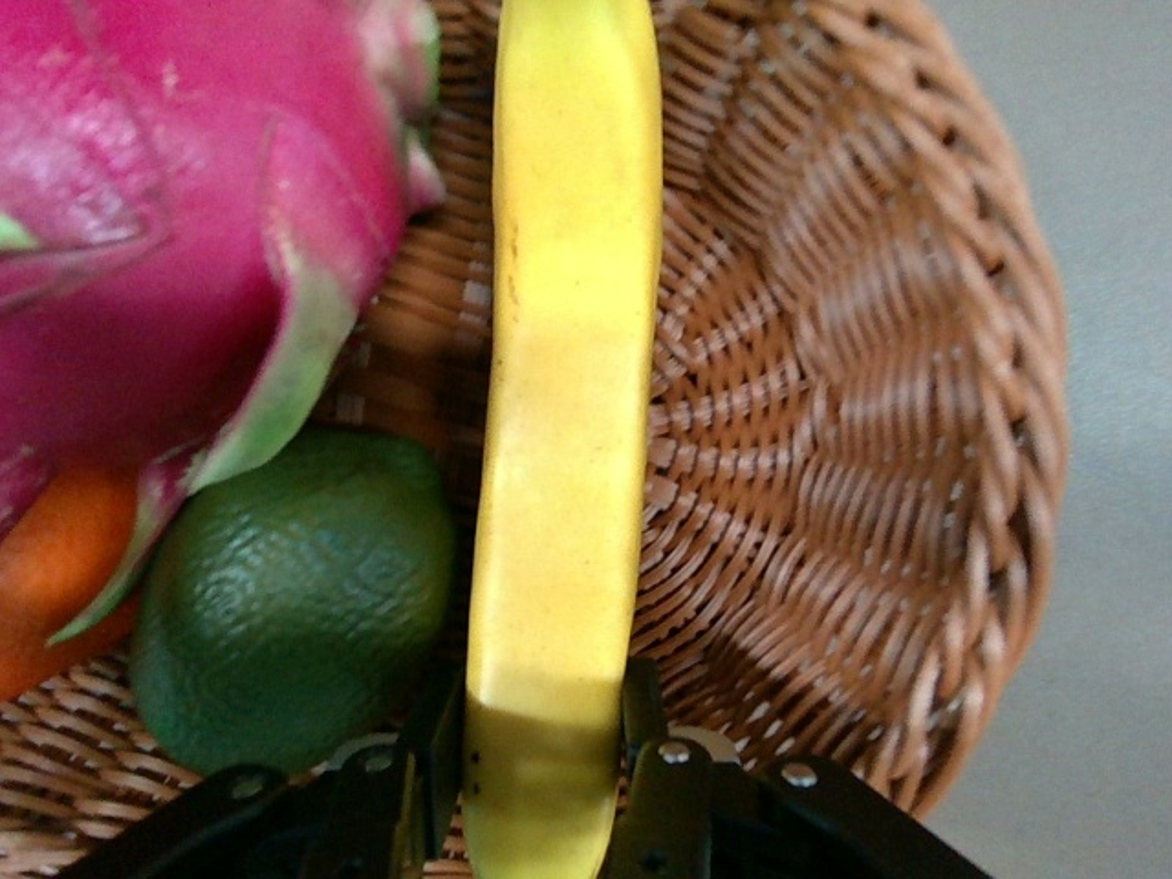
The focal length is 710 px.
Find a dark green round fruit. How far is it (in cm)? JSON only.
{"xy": [293, 596], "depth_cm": 14.5}
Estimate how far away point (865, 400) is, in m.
0.158
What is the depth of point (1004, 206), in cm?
12.0
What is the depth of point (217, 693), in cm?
14.6
